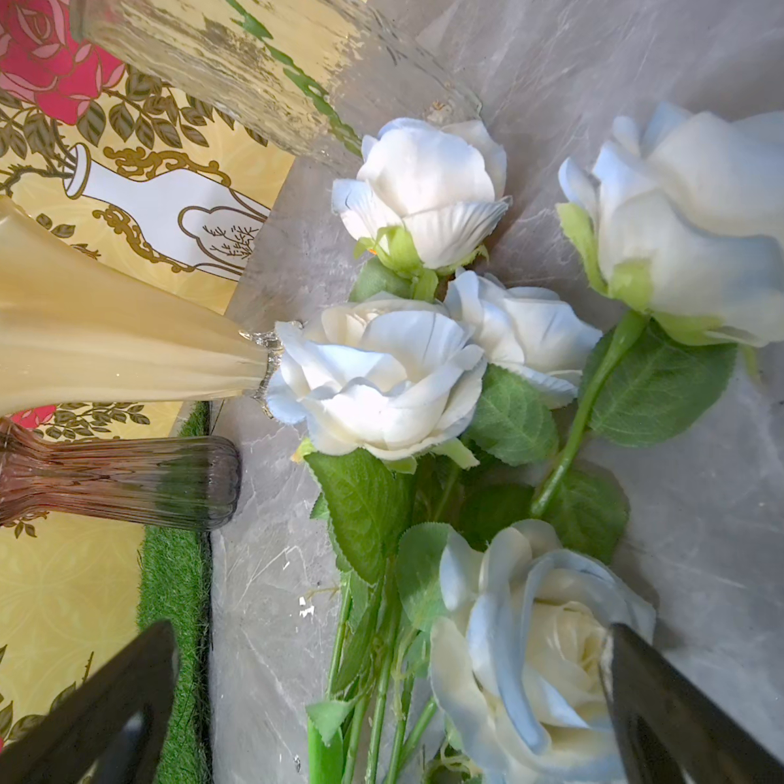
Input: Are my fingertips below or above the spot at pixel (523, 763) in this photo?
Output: The fingertips appear above the spot at pixel (523, 763) in the photo.
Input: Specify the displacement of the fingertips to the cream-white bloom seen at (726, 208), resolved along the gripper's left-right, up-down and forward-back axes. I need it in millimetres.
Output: Should be 86 millimeters to the right, 77 millimeters up and 57 millimeters forward.
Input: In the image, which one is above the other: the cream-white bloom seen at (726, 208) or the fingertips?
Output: In the image, the cream-white bloom seen at (726, 208) is above the fingertips.
